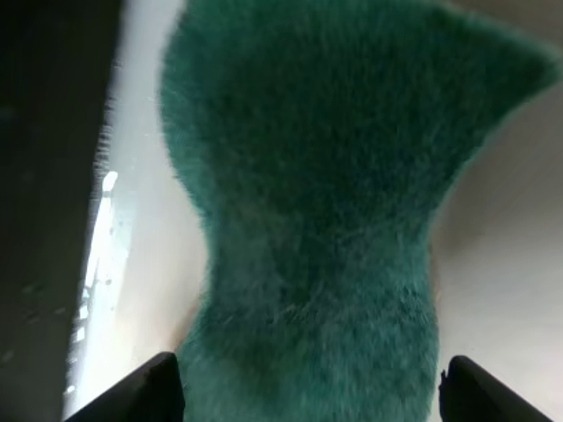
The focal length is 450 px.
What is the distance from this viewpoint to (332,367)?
99 millimetres

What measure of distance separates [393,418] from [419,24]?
0.09 meters

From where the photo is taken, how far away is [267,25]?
0.08 m

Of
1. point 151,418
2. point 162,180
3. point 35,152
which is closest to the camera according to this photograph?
point 151,418

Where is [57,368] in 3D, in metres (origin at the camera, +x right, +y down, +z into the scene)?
(-0.070, 0.050, 0.144)

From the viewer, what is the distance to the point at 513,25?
0.10 meters

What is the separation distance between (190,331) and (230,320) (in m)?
0.01

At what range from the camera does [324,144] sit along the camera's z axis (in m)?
0.08

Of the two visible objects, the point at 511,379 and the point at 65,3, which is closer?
the point at 65,3

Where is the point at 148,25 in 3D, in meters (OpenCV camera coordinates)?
(-0.032, -0.045, 0.112)

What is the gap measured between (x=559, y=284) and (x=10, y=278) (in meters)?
0.14

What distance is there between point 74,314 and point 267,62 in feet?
0.34

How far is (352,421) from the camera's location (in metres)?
0.10

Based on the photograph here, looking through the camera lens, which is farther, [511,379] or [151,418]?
[511,379]

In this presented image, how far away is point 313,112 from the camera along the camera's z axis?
81mm

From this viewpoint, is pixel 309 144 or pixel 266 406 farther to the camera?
pixel 266 406

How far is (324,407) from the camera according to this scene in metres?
0.10

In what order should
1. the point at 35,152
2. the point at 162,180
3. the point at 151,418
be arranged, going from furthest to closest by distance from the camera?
the point at 162,180 > the point at 35,152 > the point at 151,418

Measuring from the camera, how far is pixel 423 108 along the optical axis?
7.9 cm

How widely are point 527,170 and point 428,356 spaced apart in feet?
0.16

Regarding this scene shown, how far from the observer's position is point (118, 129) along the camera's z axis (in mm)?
121

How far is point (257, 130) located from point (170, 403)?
0.187 ft

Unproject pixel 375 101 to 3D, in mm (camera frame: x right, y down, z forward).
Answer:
(17, -19, 79)
